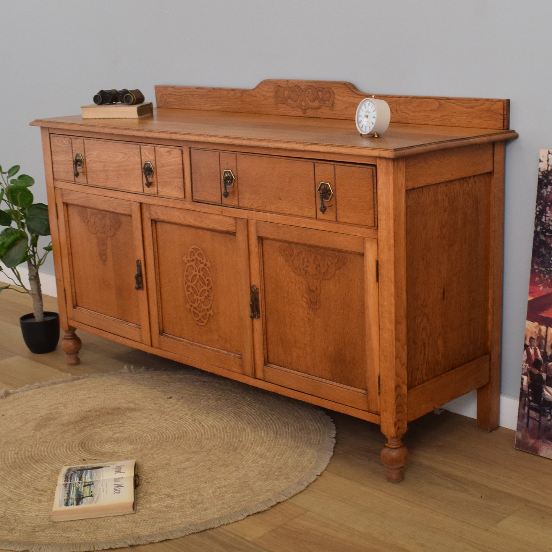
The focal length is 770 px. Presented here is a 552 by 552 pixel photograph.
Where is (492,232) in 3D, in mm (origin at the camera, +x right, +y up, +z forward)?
(656, 133, 2334)

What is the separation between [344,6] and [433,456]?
4.92 feet

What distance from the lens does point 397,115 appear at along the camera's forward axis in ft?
8.21

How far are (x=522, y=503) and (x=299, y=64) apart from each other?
5.44 ft

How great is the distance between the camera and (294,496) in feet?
7.04

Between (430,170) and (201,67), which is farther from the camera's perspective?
(201,67)

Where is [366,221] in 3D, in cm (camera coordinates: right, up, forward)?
(24, 15, 205)

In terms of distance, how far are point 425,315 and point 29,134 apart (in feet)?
8.82

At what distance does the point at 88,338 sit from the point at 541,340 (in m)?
2.04

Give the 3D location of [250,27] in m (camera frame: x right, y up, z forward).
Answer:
(-0.10, 0.95, 2.94)

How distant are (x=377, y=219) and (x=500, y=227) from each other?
0.54 meters

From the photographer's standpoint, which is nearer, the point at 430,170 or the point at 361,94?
the point at 430,170

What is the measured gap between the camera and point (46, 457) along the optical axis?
2.41 meters

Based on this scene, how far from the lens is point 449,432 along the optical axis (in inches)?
97.7

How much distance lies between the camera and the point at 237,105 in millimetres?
3014

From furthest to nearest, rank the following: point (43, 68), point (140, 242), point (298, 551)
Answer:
point (43, 68), point (140, 242), point (298, 551)

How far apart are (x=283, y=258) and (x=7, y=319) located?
201cm

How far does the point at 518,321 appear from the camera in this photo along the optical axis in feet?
7.96

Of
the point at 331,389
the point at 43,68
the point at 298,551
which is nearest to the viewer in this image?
the point at 298,551

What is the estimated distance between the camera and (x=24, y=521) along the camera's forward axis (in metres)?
2.06

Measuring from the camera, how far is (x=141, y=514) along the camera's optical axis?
6.81ft

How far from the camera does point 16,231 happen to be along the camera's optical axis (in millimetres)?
3186
